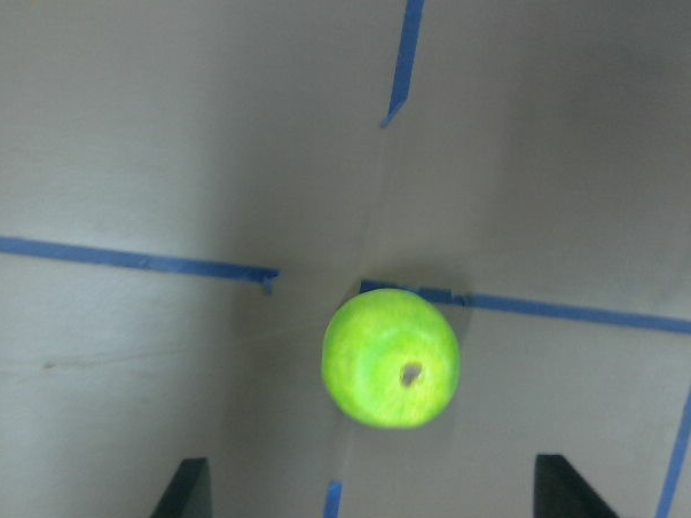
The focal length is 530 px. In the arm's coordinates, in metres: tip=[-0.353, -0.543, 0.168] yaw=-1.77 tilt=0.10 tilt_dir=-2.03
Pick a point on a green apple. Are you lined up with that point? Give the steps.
Green apple: pixel (389, 350)
Spot straight below the gripper: (327, 346)
Offset right in the image ≈ 0.030 m
Offset up in the image ≈ 0.003 m
Image right, in the arm's axes = (cos(yaw), sin(yaw)) = (cos(-1.77), sin(-1.77)) = (-0.198, -0.980)
Image up, in the arm's axes = (-sin(yaw), cos(yaw)) = (0.980, -0.198)
Move = offset right * image right + offset up * image up = 0.030 * (-0.198, -0.980) + 0.003 * (0.980, -0.198) = (-0.003, -0.030) m
Goal = tip + move = (-0.353, -0.543) + (-0.003, -0.030) = (-0.356, -0.573) m
Length of the move = sqrt((-0.003)^2 + (-0.030)^2) = 0.030 m
Lined up (within 0.02 m)? 0.030 >= 0.02, so no
